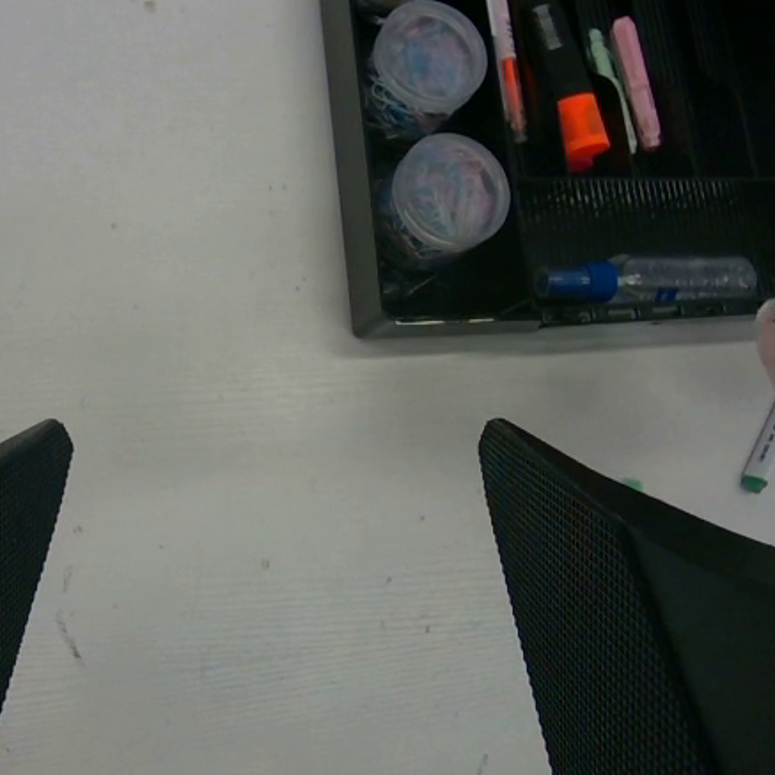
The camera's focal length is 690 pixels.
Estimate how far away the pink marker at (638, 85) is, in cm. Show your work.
Actual span ≈ 8.5 cm
Endpoints: (620, 19), (655, 147)
Span in pixels = √((655 - 620)² + (147 - 19)²) = 133 px
Depth = focal length × actual span / span in pixels = 690 × 8.5 / 133 = 44.1 cm
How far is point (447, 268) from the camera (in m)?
0.378
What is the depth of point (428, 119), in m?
0.367
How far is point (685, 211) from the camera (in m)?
0.429
